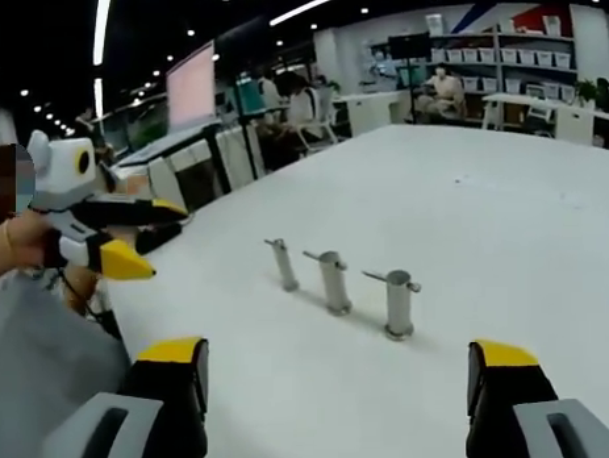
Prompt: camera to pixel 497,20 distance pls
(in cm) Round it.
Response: 312 centimeters.

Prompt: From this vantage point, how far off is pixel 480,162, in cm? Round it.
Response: 56 centimeters.

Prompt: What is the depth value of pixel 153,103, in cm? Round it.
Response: 442 centimeters.

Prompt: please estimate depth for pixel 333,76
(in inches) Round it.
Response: 223 inches.

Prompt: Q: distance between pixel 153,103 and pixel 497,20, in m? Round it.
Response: 6.80 meters.

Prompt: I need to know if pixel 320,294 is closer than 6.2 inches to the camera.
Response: No.

